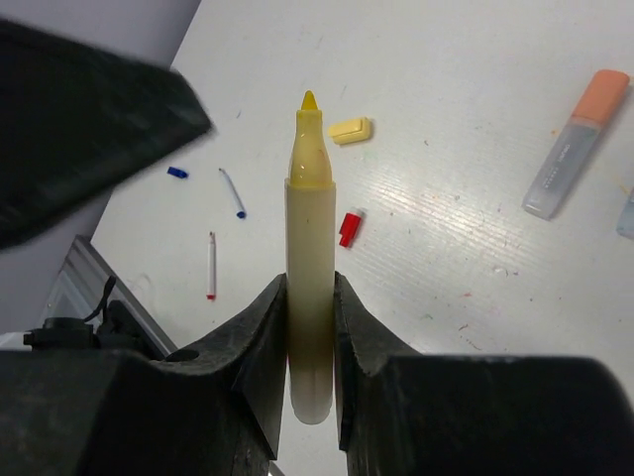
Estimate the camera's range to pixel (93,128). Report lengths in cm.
It's 8.2cm away.
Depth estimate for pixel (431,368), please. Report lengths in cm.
I'd say 3.3cm.
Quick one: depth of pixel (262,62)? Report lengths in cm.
Roughly 53.0cm from the viewpoint.
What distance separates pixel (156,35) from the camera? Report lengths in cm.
The depth is 66.0cm.
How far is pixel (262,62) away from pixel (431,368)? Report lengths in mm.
Looks like 563mm.
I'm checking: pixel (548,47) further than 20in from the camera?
no
